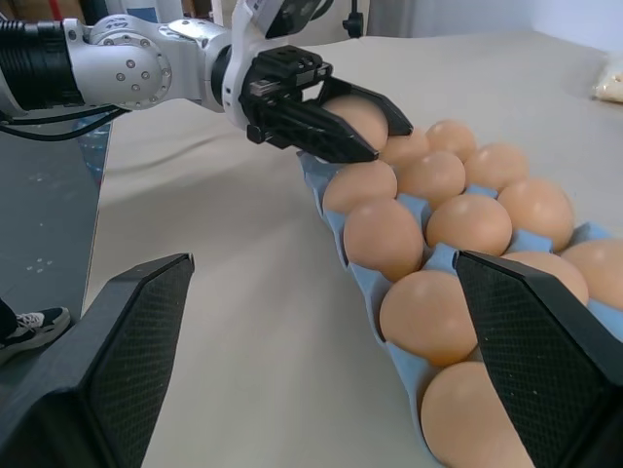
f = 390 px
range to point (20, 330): 112.2 cm
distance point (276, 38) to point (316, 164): 8.8 cm
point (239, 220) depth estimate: 27.2 cm
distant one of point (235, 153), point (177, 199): point (235, 153)
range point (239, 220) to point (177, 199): 5.9 cm
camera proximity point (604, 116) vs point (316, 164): point (316, 164)
